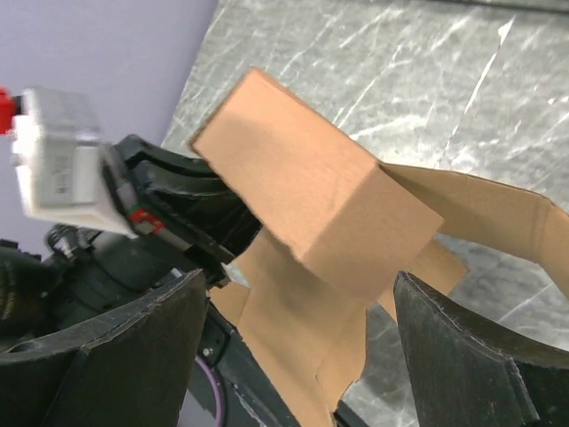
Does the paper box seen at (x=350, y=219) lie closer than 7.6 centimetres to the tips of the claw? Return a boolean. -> true
